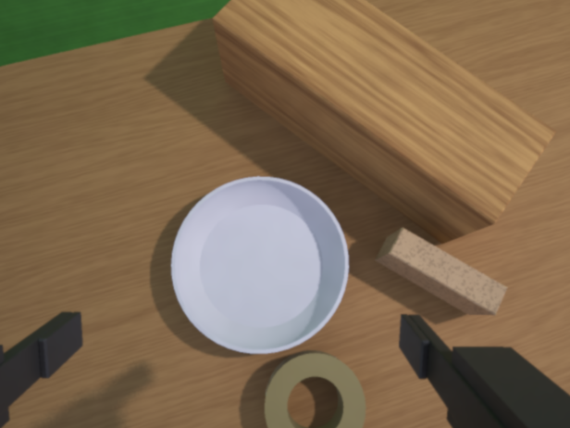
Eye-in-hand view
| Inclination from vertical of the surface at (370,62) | 90 degrees |
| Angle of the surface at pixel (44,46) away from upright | 0 degrees |
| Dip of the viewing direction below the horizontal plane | 76 degrees |
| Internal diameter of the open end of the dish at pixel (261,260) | 10.3 centimeters |
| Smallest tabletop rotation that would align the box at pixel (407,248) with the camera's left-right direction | 31 degrees |
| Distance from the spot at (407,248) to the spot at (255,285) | 9.7 centimeters |
